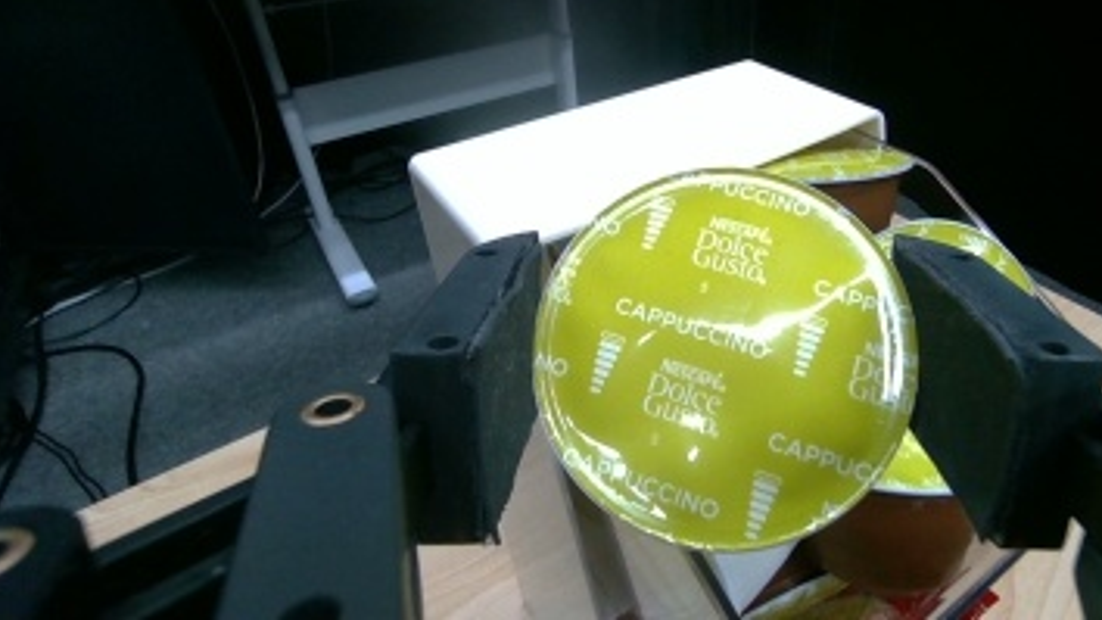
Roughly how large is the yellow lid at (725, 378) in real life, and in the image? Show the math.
Physical size ≈ 4.9 cm
Opposite edges: (725, 169), (725, 549)
Size in the image = 549 - 169 = 380 px
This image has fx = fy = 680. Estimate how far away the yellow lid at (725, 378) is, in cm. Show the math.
Distance from the camera = focal length * physical size / size in the image = 680 * 4.9 / 380 = 8.8 cm
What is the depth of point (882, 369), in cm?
8.4
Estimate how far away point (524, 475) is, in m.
0.223
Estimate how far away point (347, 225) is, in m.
1.734
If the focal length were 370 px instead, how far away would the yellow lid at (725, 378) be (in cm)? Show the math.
Distance from the camera = focal length * physical size / size in the image = 370 * 4.9 / 380 = 4.8 cm
